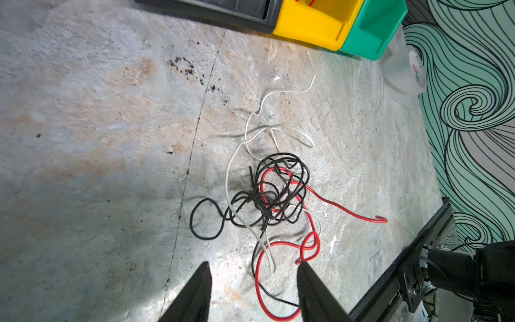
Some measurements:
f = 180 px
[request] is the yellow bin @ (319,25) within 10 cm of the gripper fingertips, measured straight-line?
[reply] No.
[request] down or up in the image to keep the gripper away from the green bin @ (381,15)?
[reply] Down.
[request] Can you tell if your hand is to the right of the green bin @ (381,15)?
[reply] No.
